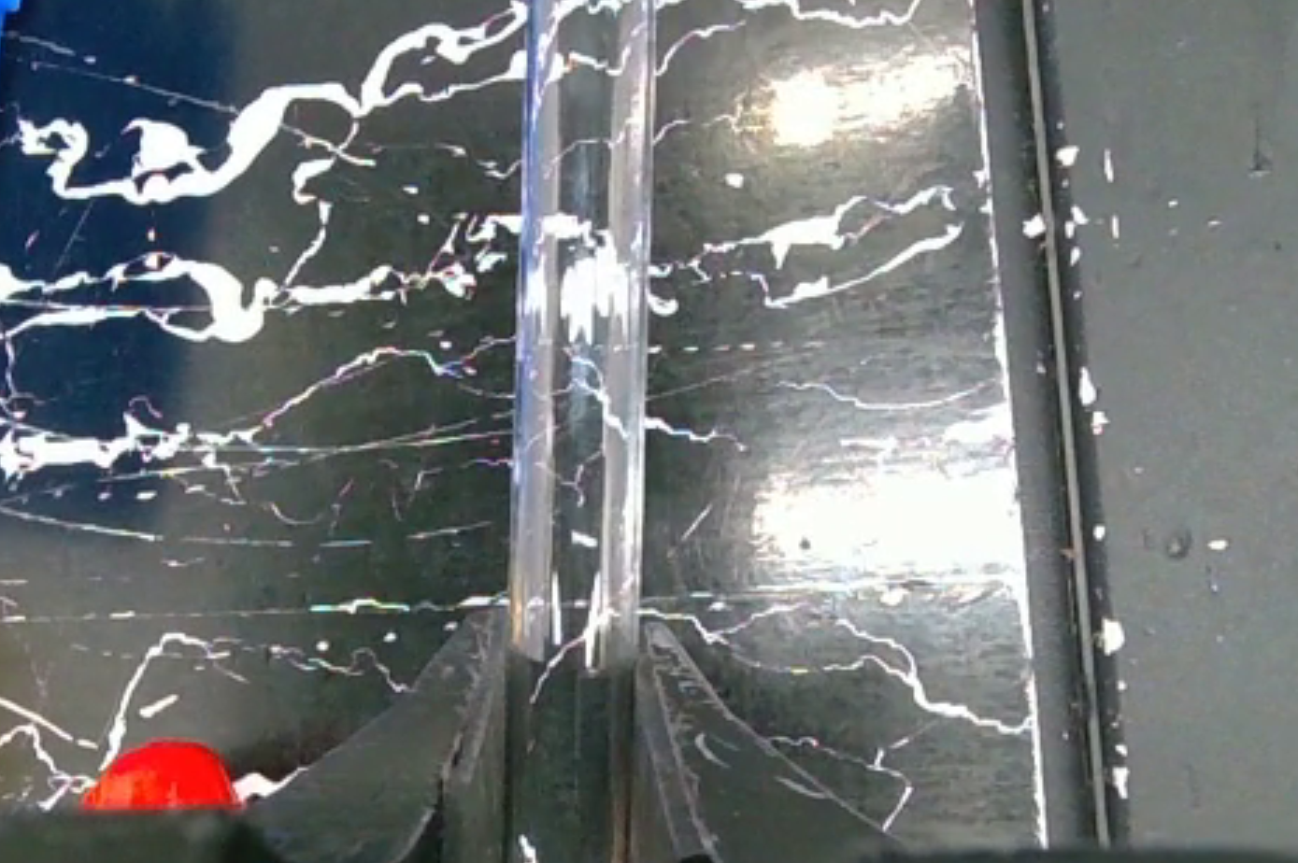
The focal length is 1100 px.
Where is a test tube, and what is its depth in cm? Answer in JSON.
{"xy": [592, 23], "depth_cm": 12.2}
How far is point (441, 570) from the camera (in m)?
0.25
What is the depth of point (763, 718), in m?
0.23
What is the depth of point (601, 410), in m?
0.12
